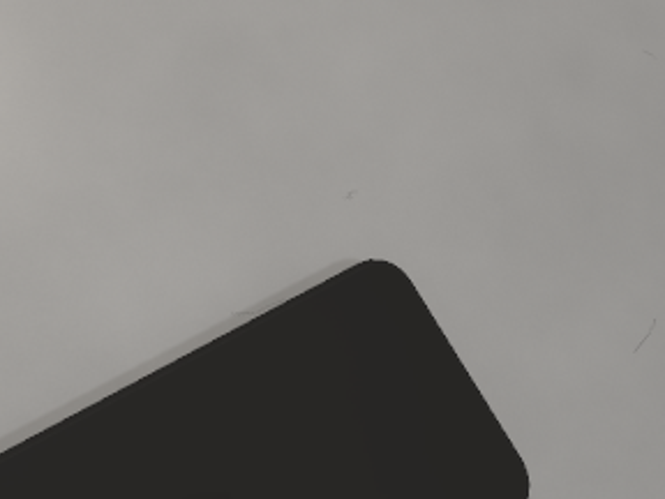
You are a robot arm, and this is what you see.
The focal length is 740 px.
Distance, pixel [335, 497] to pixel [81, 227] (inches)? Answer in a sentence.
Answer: From pixel [335, 497] to pixel [81, 227] it is 3.3 inches.
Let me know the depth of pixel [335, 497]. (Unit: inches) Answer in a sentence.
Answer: Pixel [335, 497] is at a depth of 6.1 inches.
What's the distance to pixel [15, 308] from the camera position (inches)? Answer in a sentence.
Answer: The distance between the camera and pixel [15, 308] comes out to 6.1 inches.
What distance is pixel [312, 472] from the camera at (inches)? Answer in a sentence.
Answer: The camera sees pixel [312, 472] at a depth of 6.1 inches.
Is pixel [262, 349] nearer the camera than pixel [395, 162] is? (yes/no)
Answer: Yes.
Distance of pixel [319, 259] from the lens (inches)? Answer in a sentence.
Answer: The z-distance from the camera to pixel [319, 259] is 7.3 inches.
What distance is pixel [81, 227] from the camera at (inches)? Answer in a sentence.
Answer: Pixel [81, 227] lies at roughly 6.5 inches from the camera.
